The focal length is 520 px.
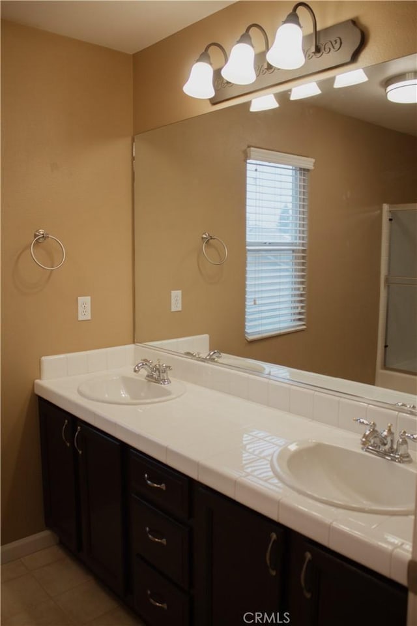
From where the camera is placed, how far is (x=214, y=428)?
1.86m

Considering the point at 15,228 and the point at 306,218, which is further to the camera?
the point at 15,228

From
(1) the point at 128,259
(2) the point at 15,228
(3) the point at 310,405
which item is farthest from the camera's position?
(1) the point at 128,259

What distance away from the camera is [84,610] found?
216 cm

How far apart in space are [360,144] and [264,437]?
3.43 feet

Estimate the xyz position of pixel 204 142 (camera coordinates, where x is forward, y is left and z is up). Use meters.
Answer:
(2.39, 0.02, 0.79)

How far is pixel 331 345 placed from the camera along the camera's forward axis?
1.90 meters

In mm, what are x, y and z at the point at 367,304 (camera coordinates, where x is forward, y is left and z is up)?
(1775, -545, 28)

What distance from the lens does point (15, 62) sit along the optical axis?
2.30 meters

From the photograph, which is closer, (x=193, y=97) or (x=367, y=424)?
(x=367, y=424)

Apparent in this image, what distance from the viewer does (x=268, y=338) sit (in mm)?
2160

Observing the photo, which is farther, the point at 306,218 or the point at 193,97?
the point at 193,97

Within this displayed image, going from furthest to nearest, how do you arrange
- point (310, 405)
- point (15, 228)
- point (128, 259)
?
point (128, 259)
point (15, 228)
point (310, 405)

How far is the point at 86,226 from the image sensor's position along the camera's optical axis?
8.54 feet

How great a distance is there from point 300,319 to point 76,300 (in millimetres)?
1172

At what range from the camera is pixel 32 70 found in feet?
7.73

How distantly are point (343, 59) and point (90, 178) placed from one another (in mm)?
1365

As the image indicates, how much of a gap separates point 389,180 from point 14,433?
199 centimetres

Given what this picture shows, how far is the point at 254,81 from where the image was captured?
6.81 ft

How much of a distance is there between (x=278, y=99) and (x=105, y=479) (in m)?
1.66

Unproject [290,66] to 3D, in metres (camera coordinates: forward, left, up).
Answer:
(1.88, -0.30, 0.89)

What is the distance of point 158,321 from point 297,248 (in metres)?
0.98

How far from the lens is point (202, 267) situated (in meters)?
2.49
